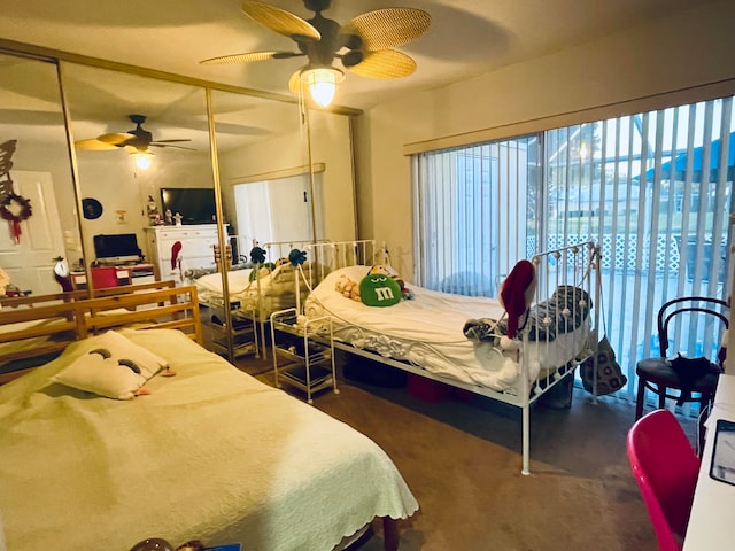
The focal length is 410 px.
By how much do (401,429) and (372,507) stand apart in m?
1.12

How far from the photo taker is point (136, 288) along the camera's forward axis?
9.50 ft

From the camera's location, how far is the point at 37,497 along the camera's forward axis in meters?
1.21

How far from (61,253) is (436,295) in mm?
2618

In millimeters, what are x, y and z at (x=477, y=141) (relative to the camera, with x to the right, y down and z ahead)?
(859, -1048, 3199)

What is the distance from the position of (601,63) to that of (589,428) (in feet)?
7.41

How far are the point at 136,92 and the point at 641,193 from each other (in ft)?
11.2

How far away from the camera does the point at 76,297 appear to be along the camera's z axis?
2.63m

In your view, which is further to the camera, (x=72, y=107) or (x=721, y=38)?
(x=72, y=107)

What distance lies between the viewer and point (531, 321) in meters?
2.06

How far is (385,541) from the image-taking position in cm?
161

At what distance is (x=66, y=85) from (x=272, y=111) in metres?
1.49

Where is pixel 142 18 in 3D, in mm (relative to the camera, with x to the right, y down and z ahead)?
(-1170, -1338, 2129)

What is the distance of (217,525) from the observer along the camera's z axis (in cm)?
112

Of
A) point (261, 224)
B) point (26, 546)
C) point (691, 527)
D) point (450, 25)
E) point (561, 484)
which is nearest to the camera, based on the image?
point (691, 527)

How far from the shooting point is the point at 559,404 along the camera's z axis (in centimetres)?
266

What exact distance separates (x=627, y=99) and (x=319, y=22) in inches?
74.2

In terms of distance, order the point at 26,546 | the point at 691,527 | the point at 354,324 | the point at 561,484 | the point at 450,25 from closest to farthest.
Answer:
the point at 691,527 < the point at 26,546 < the point at 561,484 < the point at 450,25 < the point at 354,324

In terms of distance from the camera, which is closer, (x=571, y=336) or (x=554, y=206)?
(x=571, y=336)

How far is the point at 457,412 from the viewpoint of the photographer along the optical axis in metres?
2.72

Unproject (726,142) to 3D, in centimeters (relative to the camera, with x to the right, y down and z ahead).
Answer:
(196, -73, 223)

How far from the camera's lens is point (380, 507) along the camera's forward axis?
4.80 feet

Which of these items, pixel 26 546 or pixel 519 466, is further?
pixel 519 466
